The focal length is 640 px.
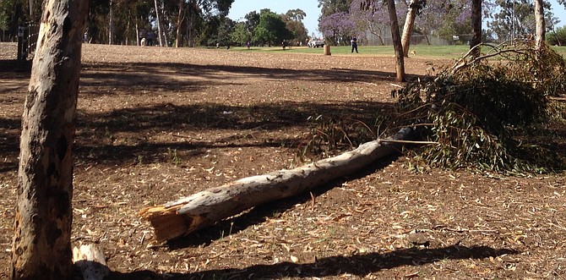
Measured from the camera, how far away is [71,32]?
414cm

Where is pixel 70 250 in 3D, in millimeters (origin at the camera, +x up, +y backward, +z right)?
(-778, -4516, -1494)

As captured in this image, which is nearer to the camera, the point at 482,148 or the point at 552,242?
the point at 552,242

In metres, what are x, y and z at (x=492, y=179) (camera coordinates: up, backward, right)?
(-0.43, -6.94, 2.27)

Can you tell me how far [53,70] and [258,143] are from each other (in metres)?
4.45

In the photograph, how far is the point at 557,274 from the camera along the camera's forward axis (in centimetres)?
471

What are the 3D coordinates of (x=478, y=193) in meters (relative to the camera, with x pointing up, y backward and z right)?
(-0.54, -6.54, 1.99)

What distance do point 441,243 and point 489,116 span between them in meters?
2.85

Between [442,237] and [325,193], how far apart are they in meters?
1.52

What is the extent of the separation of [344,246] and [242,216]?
3.70ft

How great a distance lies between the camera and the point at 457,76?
8555 millimetres

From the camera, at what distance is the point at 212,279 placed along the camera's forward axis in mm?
4730

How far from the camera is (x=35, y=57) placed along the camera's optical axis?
4.24 m

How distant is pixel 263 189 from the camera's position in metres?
5.97

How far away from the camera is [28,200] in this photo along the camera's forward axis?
424cm

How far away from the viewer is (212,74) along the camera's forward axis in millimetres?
16938

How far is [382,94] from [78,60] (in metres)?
9.88

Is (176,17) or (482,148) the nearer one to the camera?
(482,148)

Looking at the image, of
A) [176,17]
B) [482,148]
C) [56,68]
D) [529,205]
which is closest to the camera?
[56,68]

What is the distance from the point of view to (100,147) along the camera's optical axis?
8164mm

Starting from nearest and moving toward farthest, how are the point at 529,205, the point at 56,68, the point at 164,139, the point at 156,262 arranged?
the point at 56,68 → the point at 156,262 → the point at 529,205 → the point at 164,139

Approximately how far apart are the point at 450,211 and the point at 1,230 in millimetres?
4030

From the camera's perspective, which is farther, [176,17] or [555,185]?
[176,17]
